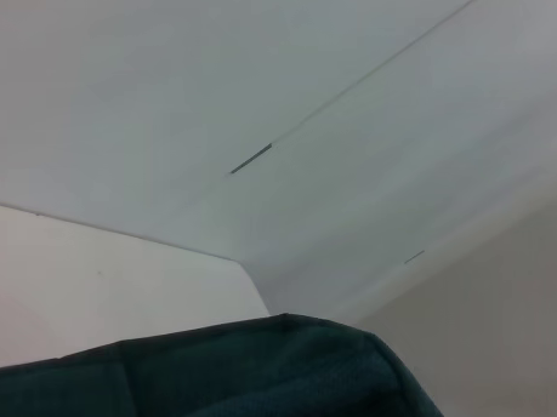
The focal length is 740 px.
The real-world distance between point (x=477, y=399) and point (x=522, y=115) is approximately 877 mm.
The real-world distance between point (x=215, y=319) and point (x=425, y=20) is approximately 335 mm.
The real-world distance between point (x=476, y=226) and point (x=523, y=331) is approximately 355 mm.
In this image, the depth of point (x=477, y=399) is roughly 1577 mm.
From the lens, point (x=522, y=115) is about 876 mm away.
